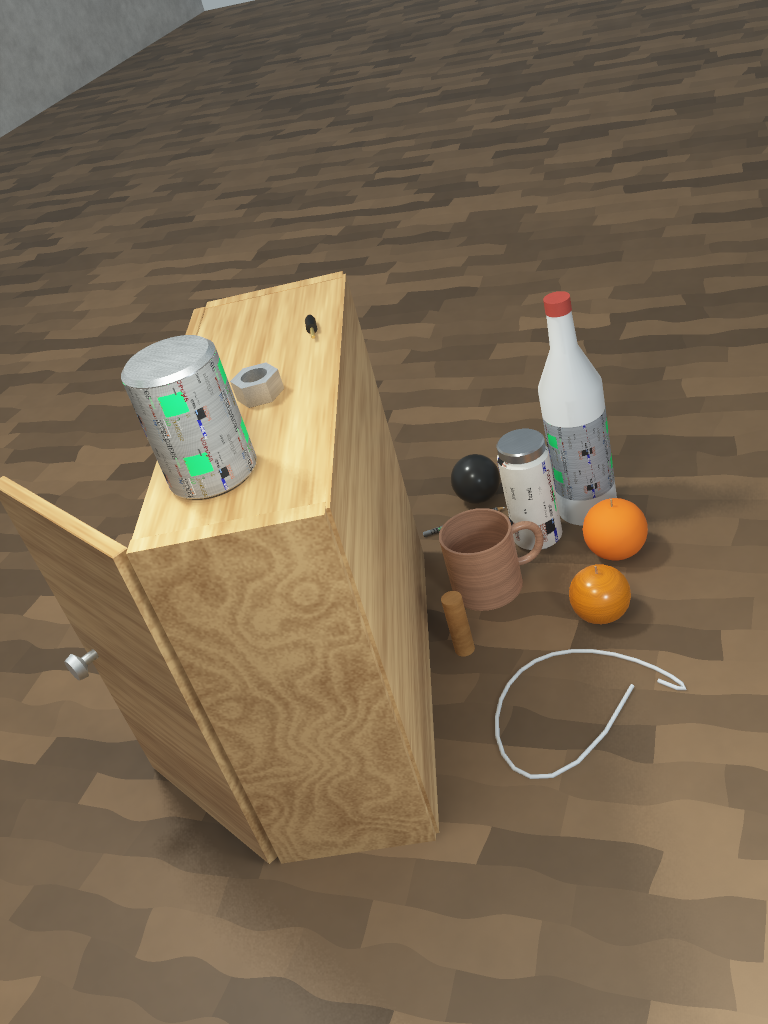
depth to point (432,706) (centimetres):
110.9
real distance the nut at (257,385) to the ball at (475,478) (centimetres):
51.0
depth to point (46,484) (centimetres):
171.1
